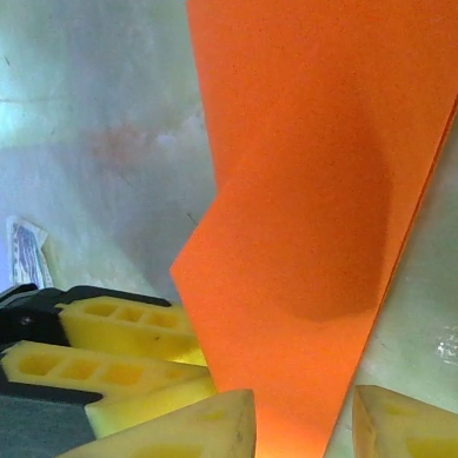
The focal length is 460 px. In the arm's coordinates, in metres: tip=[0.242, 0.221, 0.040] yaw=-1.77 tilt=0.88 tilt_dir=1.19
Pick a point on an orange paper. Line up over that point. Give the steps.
Orange paper: pixel (334, 52)
Where the gripper would land: (395, 356)
Error right in the image: about -0.016 m
Error up in the image: about 0.069 m
Image right, in the arm's axes = (cos(yaw), sin(yaw)) = (cos(-1.77), sin(-1.77)) = (-0.198, -0.980)
Image up, in the arm's axes = (-sin(yaw), cos(yaw)) = (0.980, -0.198)
Move = error right * image right + error up * image up = -0.016 * (-0.198, -0.980) + 0.069 * (0.980, -0.198) = (0.071, 0.002) m
Goal = tip + move = (0.242, 0.221) + (0.071, 0.002) = (0.313, 0.223) m
Distance to move = sqrt(0.071^2 + 0.002^2) = 0.071 m
Already lined up (within 0.02 m)? 0.071 >= 0.02, so no
